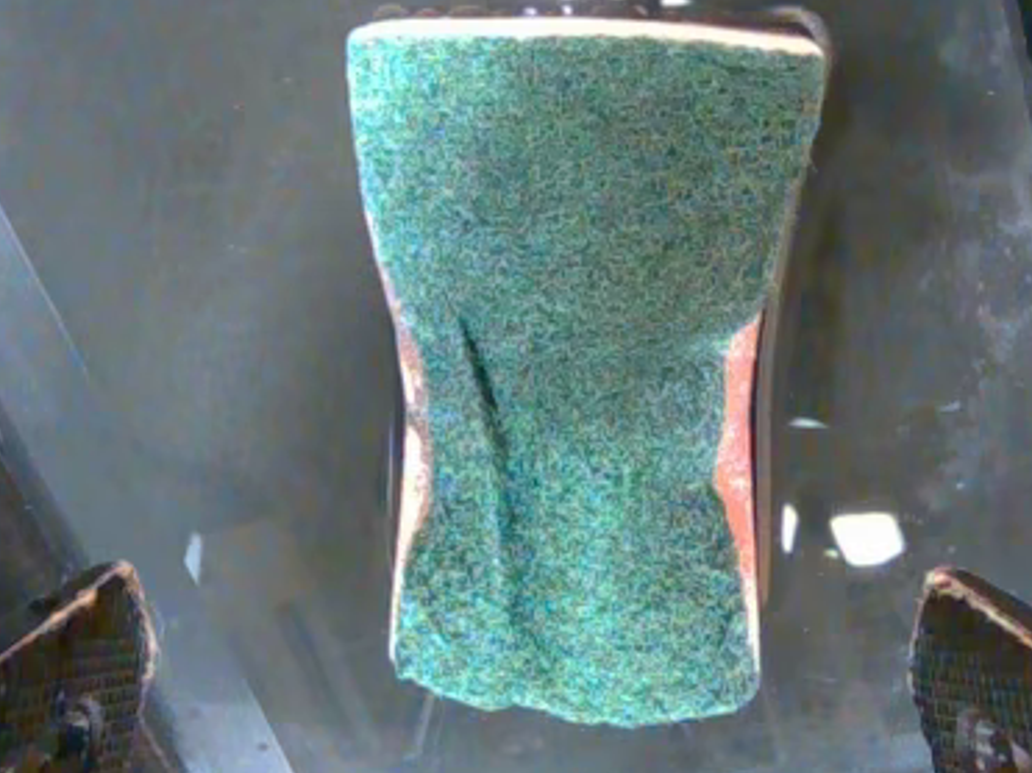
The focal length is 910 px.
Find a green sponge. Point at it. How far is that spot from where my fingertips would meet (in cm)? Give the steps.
Where the fingertips would meet: at (524, 616), depth: about 9.5 cm
Green sponge: at (585, 145), depth: about 10.3 cm
Ahead = object depth - fingertip depth = 10.3 - 9.5 = 0.8 cm
Right of the fingertips: about 0.7 cm
Down from the fingertips: about -5.1 cm
Distance = sqrt(ahead^2 + right^2 + down^2) = sqrt(0.8^2 + 0.7^2 + (-5.1)^2) = 5.2 cm
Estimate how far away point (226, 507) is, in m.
0.152
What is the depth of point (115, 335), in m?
0.145
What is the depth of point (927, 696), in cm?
9.3
